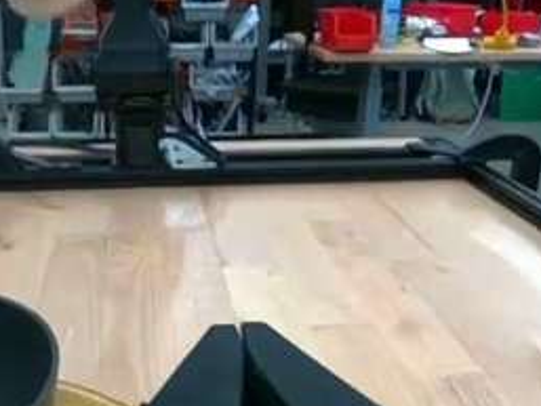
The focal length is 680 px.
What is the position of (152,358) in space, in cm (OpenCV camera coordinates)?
(-7.5, 9.9, 42.0)

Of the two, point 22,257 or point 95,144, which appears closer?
point 22,257

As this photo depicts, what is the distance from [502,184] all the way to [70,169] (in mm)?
457

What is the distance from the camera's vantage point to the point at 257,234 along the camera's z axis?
2.055 ft

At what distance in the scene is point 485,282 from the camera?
0.550 metres

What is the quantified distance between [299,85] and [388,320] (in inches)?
105.43

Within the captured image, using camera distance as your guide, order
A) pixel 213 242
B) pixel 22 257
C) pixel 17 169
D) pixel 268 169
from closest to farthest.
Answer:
pixel 22 257
pixel 213 242
pixel 17 169
pixel 268 169

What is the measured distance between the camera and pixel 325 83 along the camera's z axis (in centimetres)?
299.7

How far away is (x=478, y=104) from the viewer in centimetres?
418.5

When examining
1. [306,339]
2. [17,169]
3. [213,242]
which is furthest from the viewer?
[17,169]

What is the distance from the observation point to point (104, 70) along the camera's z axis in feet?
2.229

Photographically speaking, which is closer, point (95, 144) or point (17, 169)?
point (17, 169)

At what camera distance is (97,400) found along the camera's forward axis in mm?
333

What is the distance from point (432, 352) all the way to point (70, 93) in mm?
2107

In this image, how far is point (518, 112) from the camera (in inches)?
174.48

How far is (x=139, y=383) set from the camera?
39.4cm

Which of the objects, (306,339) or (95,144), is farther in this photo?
(95,144)

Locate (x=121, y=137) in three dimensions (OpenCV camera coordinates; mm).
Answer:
(-166, -72, 735)

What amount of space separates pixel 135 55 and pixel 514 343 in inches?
17.19

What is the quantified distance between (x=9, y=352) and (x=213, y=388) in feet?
0.839

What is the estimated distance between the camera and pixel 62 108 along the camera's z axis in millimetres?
2416

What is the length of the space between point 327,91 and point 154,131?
232.4cm

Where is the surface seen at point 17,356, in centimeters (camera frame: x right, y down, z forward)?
(-11.7, 7.1, 29.9)
